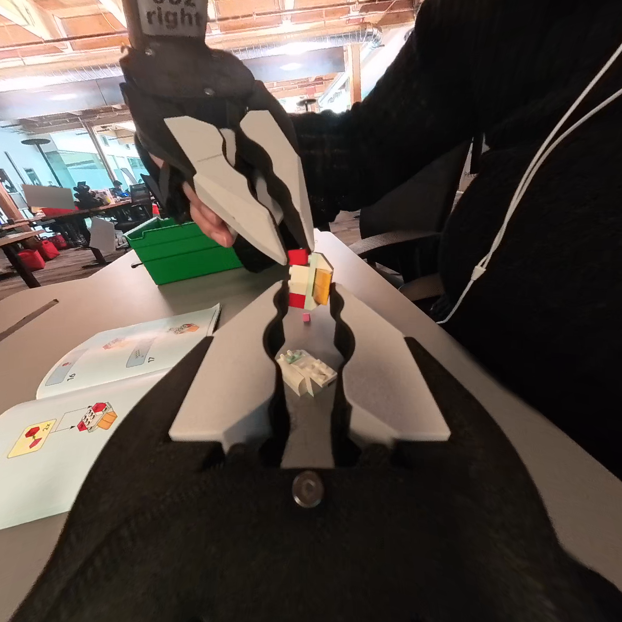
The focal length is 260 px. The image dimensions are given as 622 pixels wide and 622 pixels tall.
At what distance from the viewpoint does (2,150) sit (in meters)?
4.824

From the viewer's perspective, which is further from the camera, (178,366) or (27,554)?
(27,554)

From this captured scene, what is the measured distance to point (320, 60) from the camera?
4929mm

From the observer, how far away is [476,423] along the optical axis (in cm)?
6.6

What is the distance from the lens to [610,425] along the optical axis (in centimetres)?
13.7

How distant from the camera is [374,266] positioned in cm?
115.1

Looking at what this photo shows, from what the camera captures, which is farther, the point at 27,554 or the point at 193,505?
the point at 27,554

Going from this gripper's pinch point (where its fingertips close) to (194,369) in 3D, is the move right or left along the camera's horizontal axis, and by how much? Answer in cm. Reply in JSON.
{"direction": "left", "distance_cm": 3.6}

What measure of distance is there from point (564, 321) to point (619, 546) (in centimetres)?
10.5

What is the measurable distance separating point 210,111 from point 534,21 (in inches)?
8.91

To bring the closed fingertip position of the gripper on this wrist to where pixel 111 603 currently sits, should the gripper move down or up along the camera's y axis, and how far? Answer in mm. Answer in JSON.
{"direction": "down", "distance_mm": 57}

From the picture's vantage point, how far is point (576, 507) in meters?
0.129

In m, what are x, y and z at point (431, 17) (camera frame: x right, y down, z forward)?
(0.104, -0.253, 0.225)

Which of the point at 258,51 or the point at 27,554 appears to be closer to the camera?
the point at 27,554

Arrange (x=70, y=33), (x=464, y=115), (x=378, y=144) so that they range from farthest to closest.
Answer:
(x=70, y=33), (x=378, y=144), (x=464, y=115)

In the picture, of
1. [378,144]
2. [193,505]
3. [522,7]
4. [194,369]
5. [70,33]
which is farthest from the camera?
[70,33]

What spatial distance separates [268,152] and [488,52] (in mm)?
206

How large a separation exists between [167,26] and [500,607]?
10.62 inches

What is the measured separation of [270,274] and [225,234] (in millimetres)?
302

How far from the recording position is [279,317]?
0.105 meters

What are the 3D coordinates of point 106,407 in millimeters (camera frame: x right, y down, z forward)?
(-171, 80, 218)

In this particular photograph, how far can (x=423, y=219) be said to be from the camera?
0.781 meters

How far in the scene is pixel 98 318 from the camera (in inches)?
16.26

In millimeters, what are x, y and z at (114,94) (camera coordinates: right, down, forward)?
(-3589, -3956, 4767)

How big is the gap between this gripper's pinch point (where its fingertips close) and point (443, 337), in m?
0.168

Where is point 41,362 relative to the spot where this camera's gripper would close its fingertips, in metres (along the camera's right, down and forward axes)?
(-0.332, 0.079, 0.169)

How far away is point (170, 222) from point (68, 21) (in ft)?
21.796
